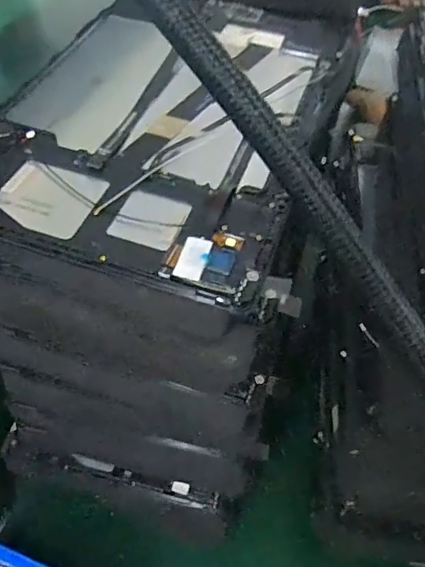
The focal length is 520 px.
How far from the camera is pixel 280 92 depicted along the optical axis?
0.958ft

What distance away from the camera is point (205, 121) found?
0.270 meters

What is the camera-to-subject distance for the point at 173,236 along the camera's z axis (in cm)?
21.3

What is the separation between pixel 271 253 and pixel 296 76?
0.139 m

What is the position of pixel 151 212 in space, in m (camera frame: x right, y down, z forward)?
(-0.026, -0.030, 0.222)

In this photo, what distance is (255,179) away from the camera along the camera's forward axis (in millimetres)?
241

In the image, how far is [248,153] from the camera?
0.254 m

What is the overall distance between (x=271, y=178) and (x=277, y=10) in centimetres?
16.8

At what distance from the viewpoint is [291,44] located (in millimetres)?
332

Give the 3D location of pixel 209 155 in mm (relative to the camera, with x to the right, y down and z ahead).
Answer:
(-2, -59, 250)

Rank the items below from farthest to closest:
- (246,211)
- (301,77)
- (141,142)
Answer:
(301,77)
(141,142)
(246,211)

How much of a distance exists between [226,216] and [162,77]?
116 millimetres

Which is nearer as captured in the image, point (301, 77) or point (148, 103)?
point (148, 103)

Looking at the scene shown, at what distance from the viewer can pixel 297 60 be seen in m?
0.320

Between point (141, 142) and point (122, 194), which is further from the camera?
point (141, 142)

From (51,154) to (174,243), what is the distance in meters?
0.077

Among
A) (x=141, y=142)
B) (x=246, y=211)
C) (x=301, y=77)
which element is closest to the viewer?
(x=246, y=211)

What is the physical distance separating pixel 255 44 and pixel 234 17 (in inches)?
1.22

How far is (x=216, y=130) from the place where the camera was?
10.41 inches

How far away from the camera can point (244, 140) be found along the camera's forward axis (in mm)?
262

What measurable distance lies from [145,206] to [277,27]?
7.30 inches

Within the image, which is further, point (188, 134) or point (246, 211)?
point (188, 134)

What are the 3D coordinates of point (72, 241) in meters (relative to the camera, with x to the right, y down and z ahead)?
(-0.056, -0.017, 0.208)
